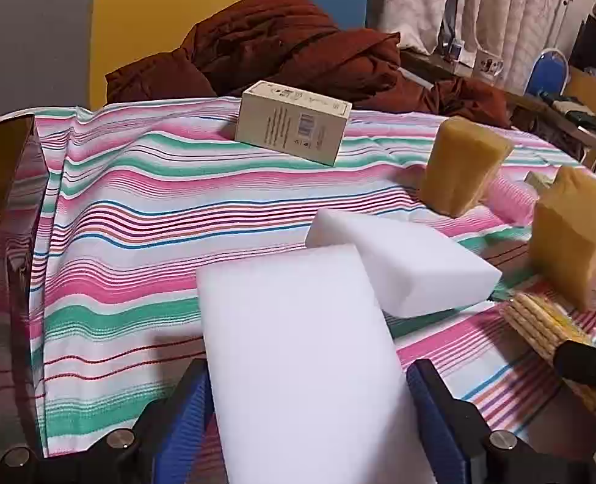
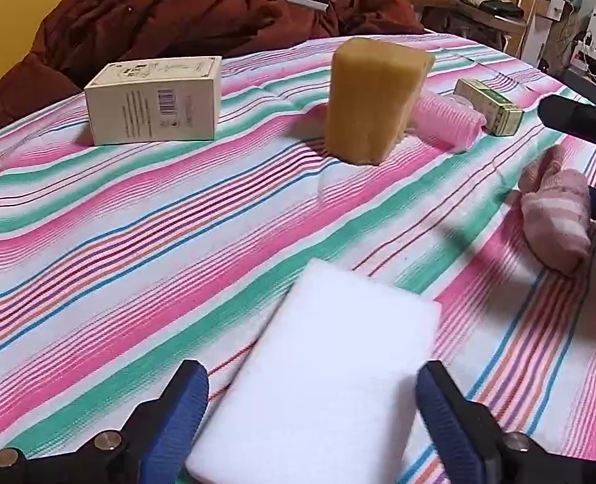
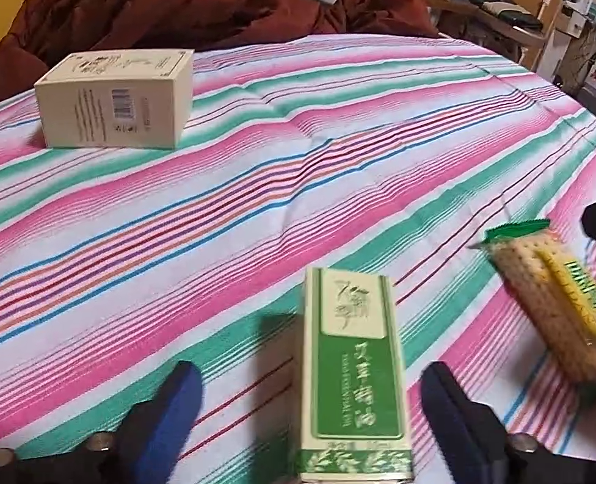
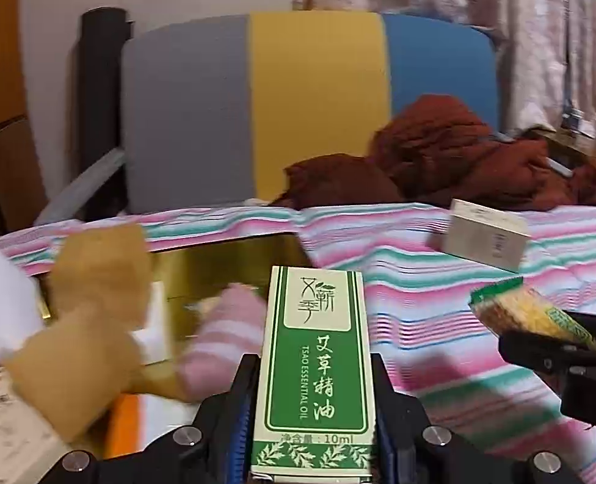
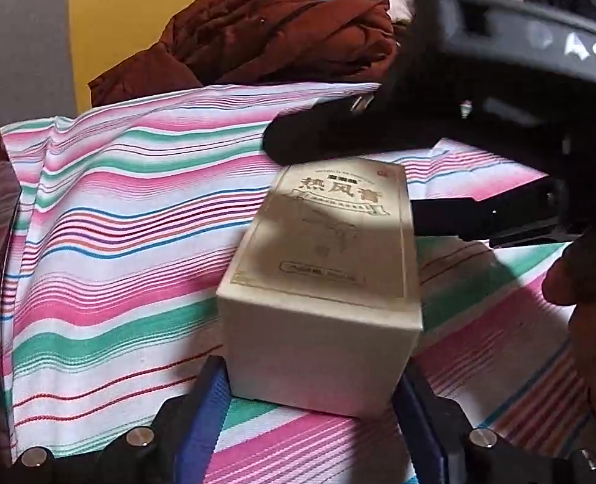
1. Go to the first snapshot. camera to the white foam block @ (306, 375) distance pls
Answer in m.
0.102
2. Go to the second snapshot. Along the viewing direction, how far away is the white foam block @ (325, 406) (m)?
0.104
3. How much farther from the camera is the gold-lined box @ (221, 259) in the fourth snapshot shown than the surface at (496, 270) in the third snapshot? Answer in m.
0.153
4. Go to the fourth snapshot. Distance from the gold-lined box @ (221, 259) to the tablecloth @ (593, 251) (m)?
0.487
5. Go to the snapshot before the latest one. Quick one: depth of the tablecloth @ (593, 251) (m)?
0.406
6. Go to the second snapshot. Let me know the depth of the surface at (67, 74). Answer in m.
0.345
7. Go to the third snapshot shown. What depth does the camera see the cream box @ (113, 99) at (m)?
0.189
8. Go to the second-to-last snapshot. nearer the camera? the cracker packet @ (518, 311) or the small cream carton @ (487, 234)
cracker packet
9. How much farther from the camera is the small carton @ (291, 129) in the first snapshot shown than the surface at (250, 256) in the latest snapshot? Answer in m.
0.220
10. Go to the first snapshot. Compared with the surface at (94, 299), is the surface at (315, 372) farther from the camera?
no
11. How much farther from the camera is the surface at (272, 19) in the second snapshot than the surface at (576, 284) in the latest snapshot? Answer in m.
0.289
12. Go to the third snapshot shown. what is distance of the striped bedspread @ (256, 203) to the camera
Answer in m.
0.187
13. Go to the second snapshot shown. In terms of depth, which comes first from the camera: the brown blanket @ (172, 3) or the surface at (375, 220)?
surface at (375, 220)
